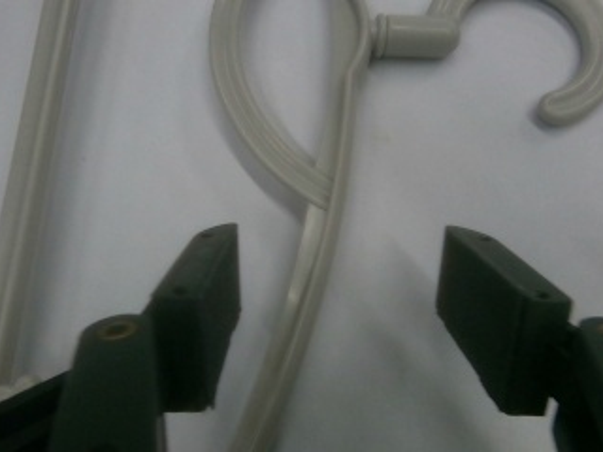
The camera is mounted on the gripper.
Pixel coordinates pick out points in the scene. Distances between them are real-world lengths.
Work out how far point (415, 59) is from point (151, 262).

4.3 in

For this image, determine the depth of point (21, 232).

4.9 in

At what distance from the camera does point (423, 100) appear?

5.3 in

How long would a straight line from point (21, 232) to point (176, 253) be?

1.9 in

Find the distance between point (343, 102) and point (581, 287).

3.4 in

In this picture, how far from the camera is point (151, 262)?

4.8 in

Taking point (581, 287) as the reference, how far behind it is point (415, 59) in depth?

0.9 in

